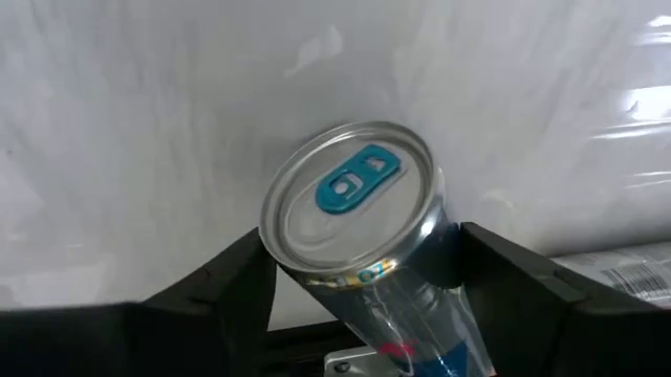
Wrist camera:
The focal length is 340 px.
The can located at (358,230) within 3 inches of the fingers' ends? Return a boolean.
true
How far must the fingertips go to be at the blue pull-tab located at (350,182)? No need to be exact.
3 centimeters
